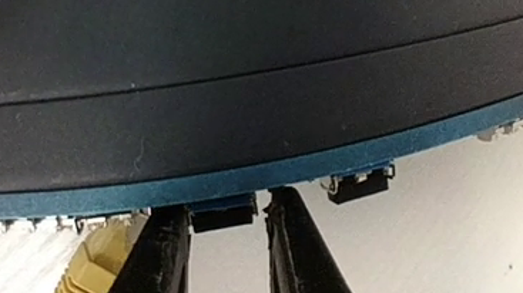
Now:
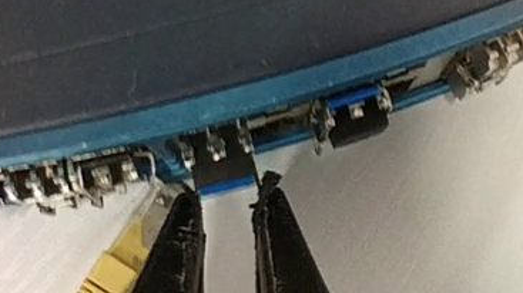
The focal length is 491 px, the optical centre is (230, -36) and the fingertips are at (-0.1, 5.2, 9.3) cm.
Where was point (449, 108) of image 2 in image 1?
[440, 157]
